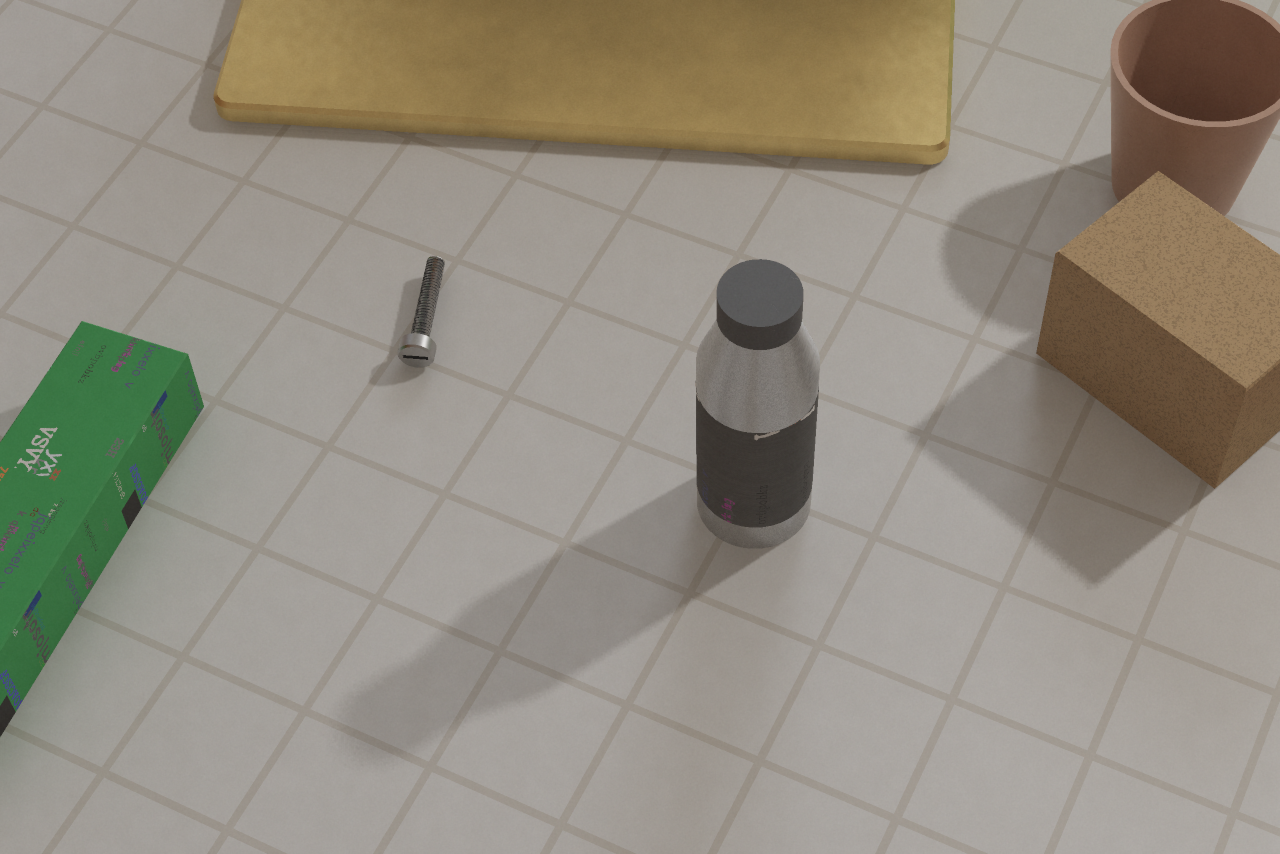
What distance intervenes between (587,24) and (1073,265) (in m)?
0.27

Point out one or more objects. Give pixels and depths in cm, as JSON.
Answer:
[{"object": "bolt", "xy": [419, 337], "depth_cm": 91.5}, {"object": "box", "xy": [1172, 326], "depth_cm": 84.6}]

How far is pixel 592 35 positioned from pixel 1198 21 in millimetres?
265

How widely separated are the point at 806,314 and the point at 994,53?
17.4cm

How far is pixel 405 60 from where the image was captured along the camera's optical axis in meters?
1.01

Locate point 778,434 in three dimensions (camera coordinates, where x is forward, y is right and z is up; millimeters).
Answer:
(810, 50, -3)

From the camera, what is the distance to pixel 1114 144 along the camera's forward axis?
3.099 feet

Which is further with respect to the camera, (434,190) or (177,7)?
(177,7)

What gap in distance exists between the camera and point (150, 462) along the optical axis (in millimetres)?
883

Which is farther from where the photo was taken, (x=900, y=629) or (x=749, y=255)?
(x=749, y=255)

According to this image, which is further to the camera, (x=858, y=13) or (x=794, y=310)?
(x=858, y=13)

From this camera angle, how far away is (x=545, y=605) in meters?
0.86

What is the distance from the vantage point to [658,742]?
32.38 inches

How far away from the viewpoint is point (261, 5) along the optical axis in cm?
103.4

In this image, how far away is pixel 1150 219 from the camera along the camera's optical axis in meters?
0.88

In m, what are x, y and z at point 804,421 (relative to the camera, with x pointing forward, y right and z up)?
(0.815, 0.059, 0.002)

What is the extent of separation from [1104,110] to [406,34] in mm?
313

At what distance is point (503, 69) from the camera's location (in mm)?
1006
